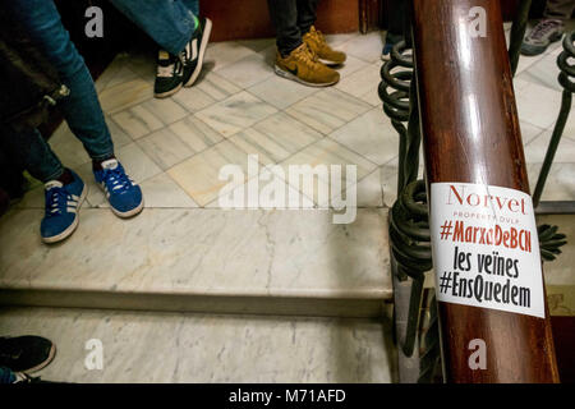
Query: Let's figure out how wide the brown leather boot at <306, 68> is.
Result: 0.4 feet
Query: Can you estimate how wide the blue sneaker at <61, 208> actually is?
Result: 0.3 feet
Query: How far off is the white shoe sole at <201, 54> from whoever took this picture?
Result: 6.2 feet
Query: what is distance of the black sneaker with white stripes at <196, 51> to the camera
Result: 6.1 feet
